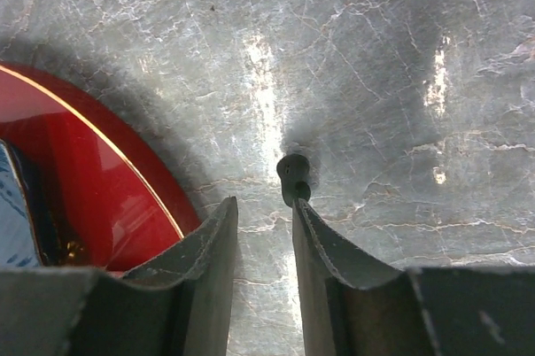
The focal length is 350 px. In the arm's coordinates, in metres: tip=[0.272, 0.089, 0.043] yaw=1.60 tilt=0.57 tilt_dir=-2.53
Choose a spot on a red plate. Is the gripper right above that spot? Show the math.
Red plate: pixel (110, 189)
Spot straight below the gripper: (280, 183)
Offset right in the picture ~ -0.118 m
Offset up in the picture ~ -0.029 m
Picture right, in the arm's axes = (cos(yaw), sin(yaw)) = (cos(1.60), sin(1.60)) = (-0.029, 1.000)
Picture up, in the arm's axes = (-sin(yaw), cos(yaw)) = (-1.000, -0.029)
Move = offset right * picture right + offset up * picture up = -0.118 * (-0.029, 1.000) + (-0.029) * (-1.000, -0.029) = (0.032, -0.117) m
New position = tip + move = (0.272, 0.089) + (0.032, -0.117) = (0.304, -0.028) m
Length of the move = sqrt(0.032**2 + (-0.117)**2) = 0.121 m
Lined up (within 0.02 m)? 0.121 >= 0.02, so no
